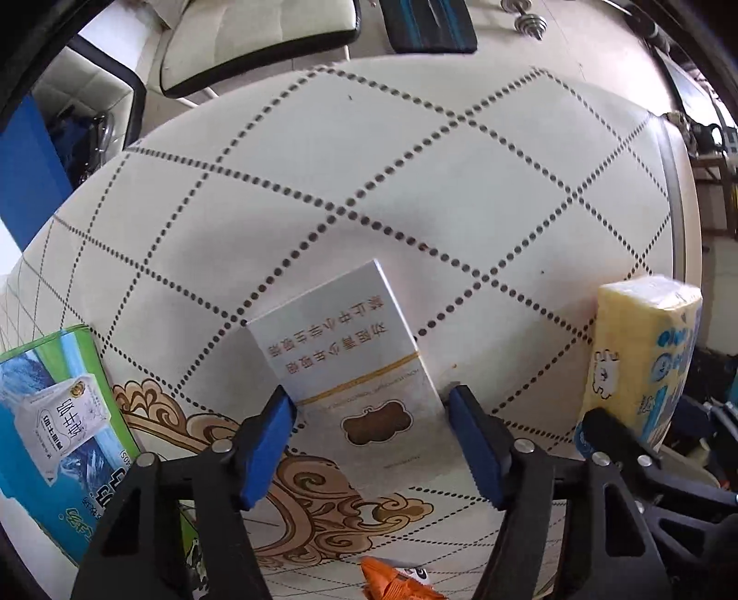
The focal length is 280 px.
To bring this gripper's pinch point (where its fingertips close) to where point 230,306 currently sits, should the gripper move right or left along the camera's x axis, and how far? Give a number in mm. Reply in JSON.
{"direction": "left", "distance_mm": 53}

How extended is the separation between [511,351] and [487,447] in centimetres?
4.4

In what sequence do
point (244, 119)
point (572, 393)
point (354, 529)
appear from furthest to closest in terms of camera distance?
point (354, 529)
point (572, 393)
point (244, 119)

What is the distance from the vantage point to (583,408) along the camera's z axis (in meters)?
0.10

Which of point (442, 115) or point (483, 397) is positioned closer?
point (442, 115)

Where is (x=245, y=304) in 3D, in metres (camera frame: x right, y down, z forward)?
(-0.046, -0.003, 0.092)

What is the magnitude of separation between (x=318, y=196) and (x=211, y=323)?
0.06m

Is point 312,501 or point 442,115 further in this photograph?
point 312,501

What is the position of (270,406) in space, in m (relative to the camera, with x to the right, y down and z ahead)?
(-0.036, 0.032, 0.087)

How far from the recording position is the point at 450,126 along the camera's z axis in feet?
0.26

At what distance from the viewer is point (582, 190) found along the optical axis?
0.266 ft

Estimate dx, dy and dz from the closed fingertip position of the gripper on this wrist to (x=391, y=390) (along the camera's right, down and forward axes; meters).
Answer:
(0.006, -0.008, -0.039)

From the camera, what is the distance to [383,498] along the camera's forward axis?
0.11m

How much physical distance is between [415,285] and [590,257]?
0.07m

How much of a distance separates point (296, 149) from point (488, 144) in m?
0.07

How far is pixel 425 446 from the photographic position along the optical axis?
0.10 metres

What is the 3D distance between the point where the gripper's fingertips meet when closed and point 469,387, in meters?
0.05

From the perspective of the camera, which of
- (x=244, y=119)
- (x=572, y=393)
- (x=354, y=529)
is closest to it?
(x=244, y=119)

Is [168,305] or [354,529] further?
[354,529]

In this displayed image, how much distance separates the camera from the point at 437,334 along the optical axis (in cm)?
9.4

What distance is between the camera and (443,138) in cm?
7.9

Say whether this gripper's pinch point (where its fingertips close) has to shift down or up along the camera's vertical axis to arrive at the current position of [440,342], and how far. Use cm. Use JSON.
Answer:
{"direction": "up", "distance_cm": 2.4}

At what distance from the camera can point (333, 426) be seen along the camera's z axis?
9.6 centimetres

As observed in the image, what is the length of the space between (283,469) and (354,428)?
49mm

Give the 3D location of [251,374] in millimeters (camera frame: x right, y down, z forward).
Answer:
(-48, 24, 99)

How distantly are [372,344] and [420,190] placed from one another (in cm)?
5.2

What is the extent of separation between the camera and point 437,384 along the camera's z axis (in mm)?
99
